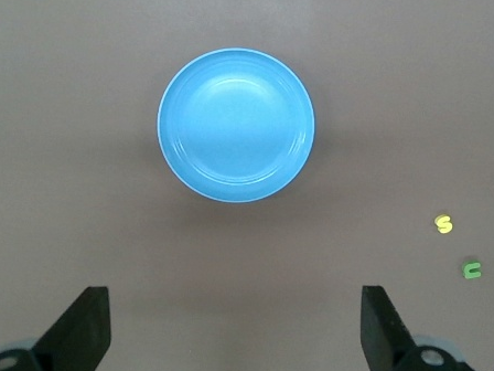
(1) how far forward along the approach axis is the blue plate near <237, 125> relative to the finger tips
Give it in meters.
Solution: The blue plate near <237, 125>: 0.401 meters.
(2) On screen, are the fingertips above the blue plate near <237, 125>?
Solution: No.
